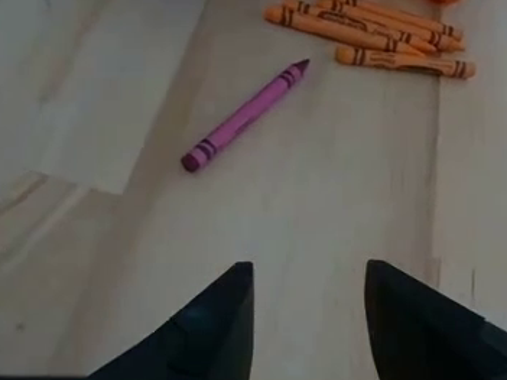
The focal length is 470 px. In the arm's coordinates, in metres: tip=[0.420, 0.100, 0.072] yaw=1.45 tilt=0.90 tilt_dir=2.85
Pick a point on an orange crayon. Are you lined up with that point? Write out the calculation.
Orange crayon: at (350, 55)
Where the gripper would land, going straight down: (246, 353)
Error right in the image ≈ 0.051 m
Error up in the image ≈ 0.155 m
Image right, in the arm's axes = (cos(yaw), sin(yaw)) = (cos(1.45), sin(1.45)) = (0.121, 0.993)
Image up, in the arm's axes = (-sin(yaw), cos(yaw)) = (-0.993, 0.121)
Move = error right · image right + error up · image up = 0.051 · (0.121, 0.993) + 0.155 · (-0.993, 0.121) = (-0.148, 0.069) m
New position = tip + move = (0.420, 0.100) + (-0.148, 0.069) = (0.272, 0.169) m
Length of the move = √((-0.148)² + 0.069²) = 0.163 m
Lined up (within 0.02 m)? 0.163 ≥ 0.02, so no
